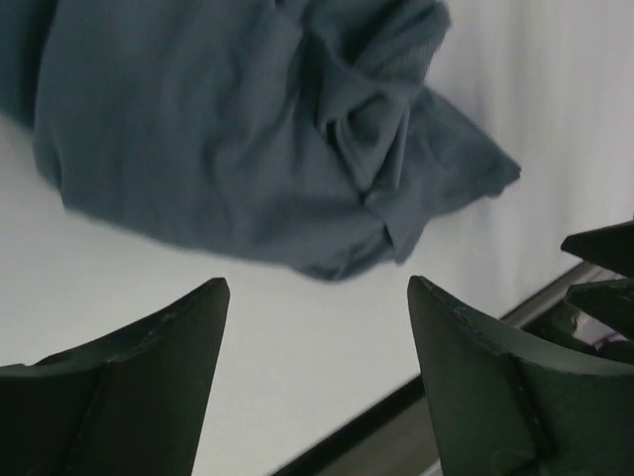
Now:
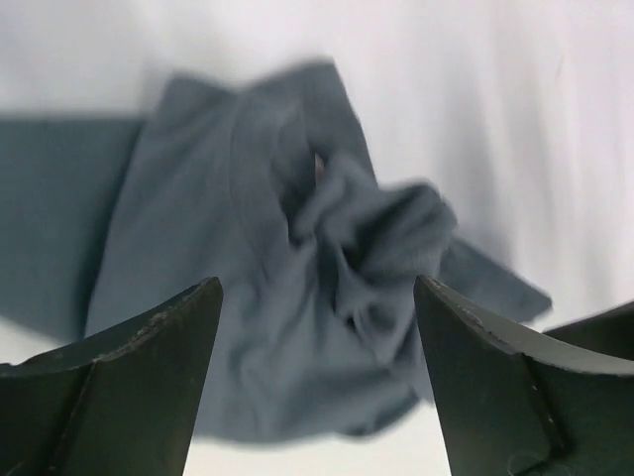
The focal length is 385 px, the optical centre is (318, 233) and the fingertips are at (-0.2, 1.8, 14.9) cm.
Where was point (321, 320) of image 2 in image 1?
[300, 135]
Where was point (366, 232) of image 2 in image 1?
[352, 41]
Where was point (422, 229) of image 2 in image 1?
[417, 25]
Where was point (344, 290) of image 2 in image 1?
[327, 95]
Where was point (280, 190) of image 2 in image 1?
out of view
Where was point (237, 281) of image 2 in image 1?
[213, 58]
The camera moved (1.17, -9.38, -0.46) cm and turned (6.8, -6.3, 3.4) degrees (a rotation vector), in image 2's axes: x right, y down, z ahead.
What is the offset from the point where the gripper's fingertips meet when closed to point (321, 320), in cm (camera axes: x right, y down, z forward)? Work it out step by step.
In image 1: (300, 135)
Lens distortion: small
Without the rotation = (300, 135) rotated by (-6.8, 6.3, -3.4) degrees = (338, 182)
Disparity in y = 182 - 320 = -138 px
Pixels from centre = 182 - 233 = -51 px
Depth = (focal length * move down - pixels from centre * move ahead) / disparity = (385 * (-9.38) - (-51) * (-0.46)) / (-138) = (-3611.3 - 23.46) / (-138) = -3634.76 / (-138) = 26.3 cm
Right of the camera = (x - centre x) * depth / focal length = (321 - 318) * 26.3 / 385 = 0.2 cm
Down from the camera = (y - centre y) * depth / focal length = (320 - 233) * 26.3 / 385 = 5.9 cm
Offset = (right, down, depth) - fingertips = (0.2, 5.9, 26.3) - (-0.2, 1.8, 14.9) = (0.4, 4.1, 11.4) cm
Would the fingertips close on that exact spot? no
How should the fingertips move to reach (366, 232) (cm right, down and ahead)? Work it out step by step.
In image 1: (352, 41)
Lens distortion: small
Without the rotation = (352, 41) rotated by (-6.8, 6.3, -3.4) degrees = (383, 90)
Disparity in y = 90 - 232 = -142 px
Pixels from centre = 90 - 233 = -143 px
Depth = (focal length * move down - pixels from centre * move ahead) / disparity = (385 * (-9.38) - (-143) * (-0.46)) / (-142) = (-3611.3 - 65.78) / (-142) = -3677.08 / (-142) = 25.9 cm
Right of the camera = (x - centre x) * depth / focal length = (366 - 318) * 25.9 / 385 = 3.2 cm
Down from the camera = (y - centre y) * depth / focal length = (232 - 233) * 25.9 / 385 = -0.1 cm
Offset = (right, down, depth) - fingertips = (3.2, -0.1, 25.9) - (-0.2, 1.8, 14.9) = (3.4, -1.9, 11.0) cm
Would the fingertips close on that exact spot? no
